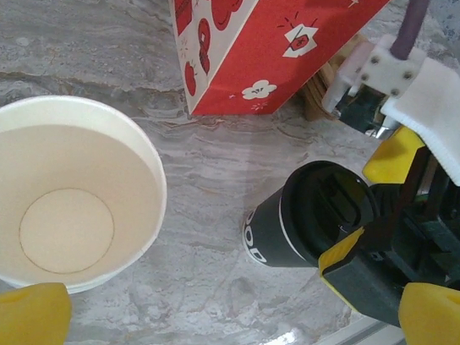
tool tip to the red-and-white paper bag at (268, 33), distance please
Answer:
roughly 229 mm
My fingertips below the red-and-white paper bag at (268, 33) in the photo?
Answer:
yes
